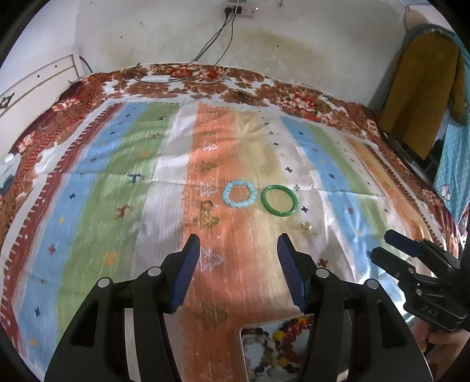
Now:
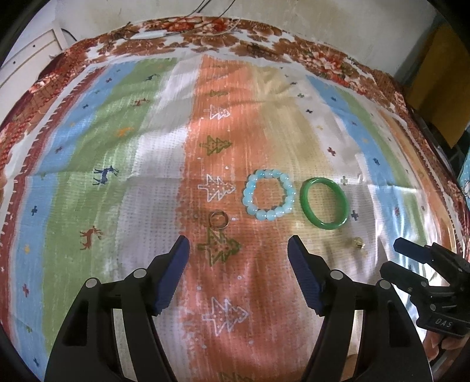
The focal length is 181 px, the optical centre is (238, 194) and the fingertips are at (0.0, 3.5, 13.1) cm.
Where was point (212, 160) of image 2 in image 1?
[204, 174]
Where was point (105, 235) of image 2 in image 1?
[135, 209]
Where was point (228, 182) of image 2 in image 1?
[213, 186]
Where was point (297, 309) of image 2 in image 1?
[257, 261]
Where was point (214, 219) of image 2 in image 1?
[204, 205]
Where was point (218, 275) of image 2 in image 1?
[205, 234]
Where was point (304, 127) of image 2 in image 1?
[269, 155]
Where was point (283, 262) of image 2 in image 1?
[247, 231]
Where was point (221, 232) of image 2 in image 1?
[208, 212]
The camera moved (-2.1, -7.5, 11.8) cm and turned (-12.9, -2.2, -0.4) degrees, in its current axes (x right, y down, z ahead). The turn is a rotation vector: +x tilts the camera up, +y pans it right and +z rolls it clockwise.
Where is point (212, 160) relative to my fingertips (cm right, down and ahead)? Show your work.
Same point in image 1: (204, 174)
Lens distortion: small
Without the rotation = (204, 174) rotated by (12.9, 2.2, 0.4) degrees = (210, 131)
Disparity in y = 131 − 160 = -29 px
Pixels from centre = 131 − 194 = -63 px
Depth = (focal length × move down − pixels from centre × move ahead) ÷ disparity = (181 × (-7.5) − (-63) × 11.8) ÷ (-29) = (-1357.5 − (-743.4)) ÷ (-29) = -614.1 ÷ (-29) = 21.2 cm
Right of the camera = (x − centre x) × depth ÷ focal length = (212 − 238) × 21.2 ÷ 181 = -3.0 cm
Down from the camera = (y − centre y) × depth ÷ focal length = (160 − 194) × 21.2 ÷ 181 = -4.0 cm
From the fingertips = (right, down, depth) − fingertips = (-3.0, -4.0, 21.2) − (0.0, 3.5, 13.1) = (-3.0, -7.5, 8.1) cm
Would closing now pinch that exact spot? no
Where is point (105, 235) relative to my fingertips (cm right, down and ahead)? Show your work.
Same point in image 1: (135, 209)
Lens distortion: too large to triangulate
Depth ≈ 14.4 cm
Right of the camera ≈ -13.5 cm
Down from the camera ≈ 4.2 cm
From the fingertips = (right, down, depth) − fingertips = (-13.5, 4.2, 14.4) − (0.0, 3.5, 13.1) = (-13.5, 0.7, 1.3) cm
Would closing now pinch that exact spot? no
